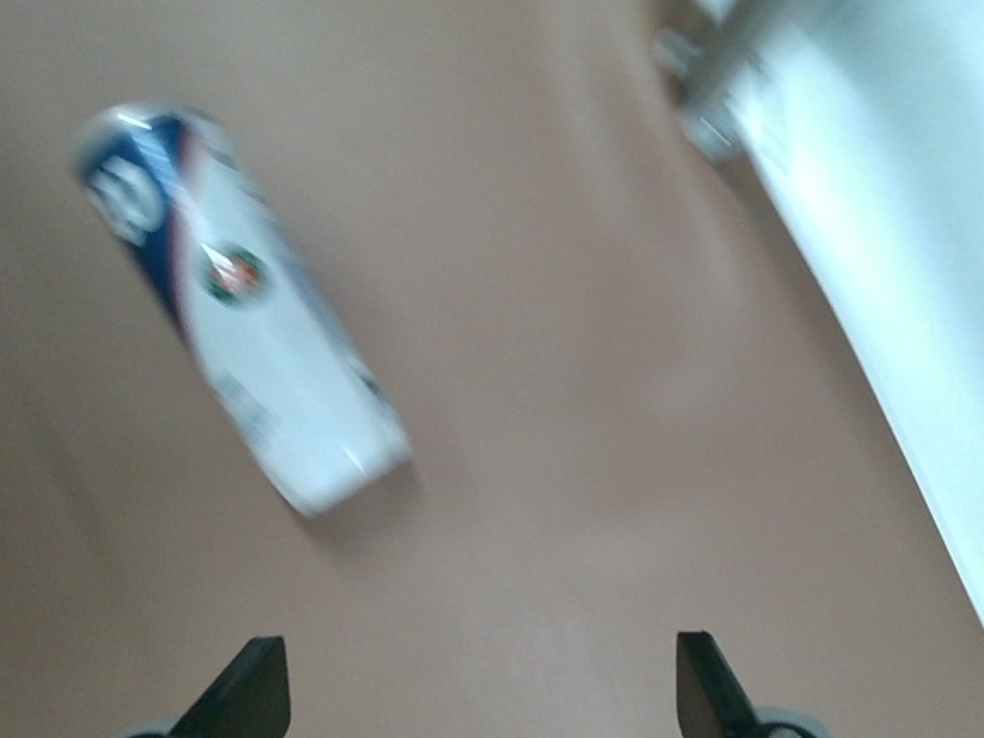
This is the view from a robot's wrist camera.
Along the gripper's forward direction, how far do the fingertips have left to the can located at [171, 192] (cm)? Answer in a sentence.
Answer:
The forward distance from the fingertips along the tool axis to the can located at [171, 192] is 16.6 cm.
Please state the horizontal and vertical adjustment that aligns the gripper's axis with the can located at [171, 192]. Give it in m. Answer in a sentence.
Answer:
To line the gripper up with the can located at [171, 192] in its own frame, it should move 0.156 m to the left and 0.142 m up.
